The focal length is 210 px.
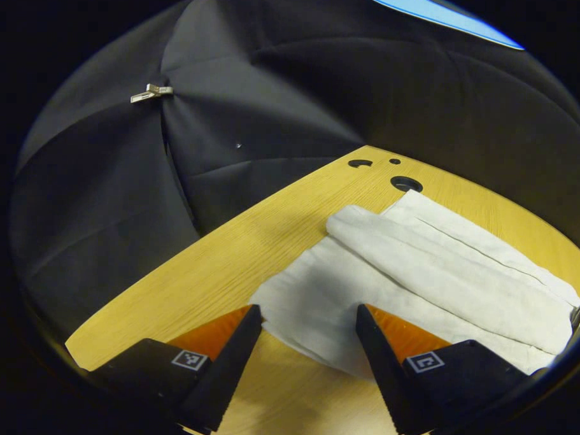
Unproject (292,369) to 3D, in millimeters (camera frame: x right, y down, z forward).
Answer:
(-2, 115, 101)

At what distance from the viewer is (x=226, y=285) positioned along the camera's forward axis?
0.534 ft

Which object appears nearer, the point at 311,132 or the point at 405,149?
the point at 405,149

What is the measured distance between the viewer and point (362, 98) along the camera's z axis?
31.8 cm

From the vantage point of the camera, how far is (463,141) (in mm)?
236

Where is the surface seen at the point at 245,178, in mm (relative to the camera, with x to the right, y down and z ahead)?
(-123, -122, 539)

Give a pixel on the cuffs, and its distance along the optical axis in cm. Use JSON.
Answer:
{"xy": [312, 304], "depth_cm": 14.2}

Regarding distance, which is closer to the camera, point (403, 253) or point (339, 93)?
point (403, 253)

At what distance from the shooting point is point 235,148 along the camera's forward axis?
0.49 meters

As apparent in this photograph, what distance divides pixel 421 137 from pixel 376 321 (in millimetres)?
377

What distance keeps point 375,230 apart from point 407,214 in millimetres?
68

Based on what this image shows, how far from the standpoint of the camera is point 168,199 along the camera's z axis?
479mm

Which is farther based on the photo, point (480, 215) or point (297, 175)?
point (297, 175)

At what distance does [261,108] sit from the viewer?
42.2 cm

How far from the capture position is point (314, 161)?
1.653 ft

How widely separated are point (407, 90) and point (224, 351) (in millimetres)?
429

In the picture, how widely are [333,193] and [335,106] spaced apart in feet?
0.87

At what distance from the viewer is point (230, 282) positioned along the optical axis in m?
0.17
